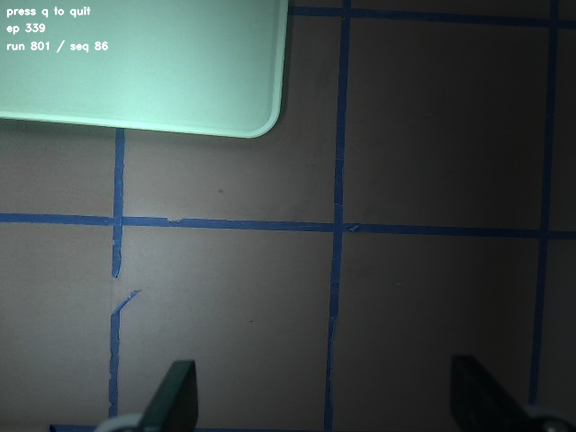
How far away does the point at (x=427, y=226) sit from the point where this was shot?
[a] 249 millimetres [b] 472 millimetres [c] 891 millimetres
[b] 472 millimetres

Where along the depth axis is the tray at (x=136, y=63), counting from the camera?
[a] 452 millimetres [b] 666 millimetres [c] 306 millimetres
[a] 452 millimetres

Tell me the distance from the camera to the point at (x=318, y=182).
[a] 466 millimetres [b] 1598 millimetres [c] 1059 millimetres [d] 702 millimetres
[a] 466 millimetres

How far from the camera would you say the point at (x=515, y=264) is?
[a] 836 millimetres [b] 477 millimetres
[b] 477 millimetres

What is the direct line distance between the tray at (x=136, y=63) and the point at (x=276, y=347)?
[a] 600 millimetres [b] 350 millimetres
[b] 350 millimetres

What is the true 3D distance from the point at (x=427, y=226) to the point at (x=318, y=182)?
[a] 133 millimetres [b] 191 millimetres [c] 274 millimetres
[a] 133 millimetres

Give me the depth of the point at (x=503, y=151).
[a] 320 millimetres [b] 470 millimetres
[b] 470 millimetres

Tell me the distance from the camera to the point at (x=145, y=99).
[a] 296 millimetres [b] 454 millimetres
[b] 454 millimetres

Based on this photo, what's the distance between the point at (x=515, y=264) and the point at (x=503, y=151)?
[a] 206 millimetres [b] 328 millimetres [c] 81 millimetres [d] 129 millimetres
[d] 129 millimetres

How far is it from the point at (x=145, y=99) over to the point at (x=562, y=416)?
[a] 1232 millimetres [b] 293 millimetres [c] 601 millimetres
[c] 601 millimetres

